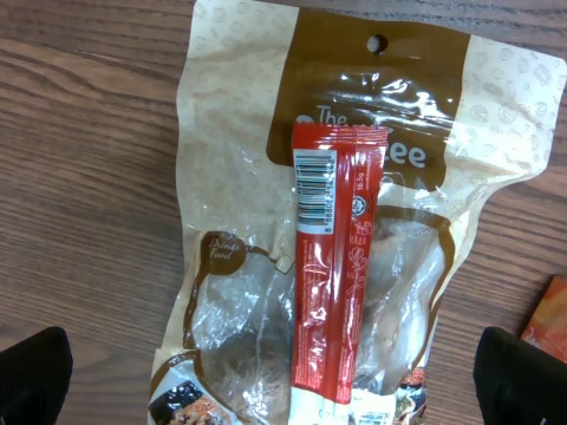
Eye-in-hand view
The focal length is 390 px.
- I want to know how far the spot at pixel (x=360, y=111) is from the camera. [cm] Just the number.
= 15.0
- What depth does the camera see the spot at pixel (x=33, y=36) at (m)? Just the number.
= 0.167
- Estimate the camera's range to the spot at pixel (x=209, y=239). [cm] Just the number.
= 17.8
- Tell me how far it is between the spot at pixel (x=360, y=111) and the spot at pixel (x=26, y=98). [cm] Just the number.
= 15.6
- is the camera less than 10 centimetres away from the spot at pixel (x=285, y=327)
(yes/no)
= No
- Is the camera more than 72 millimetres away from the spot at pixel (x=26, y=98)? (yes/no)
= Yes
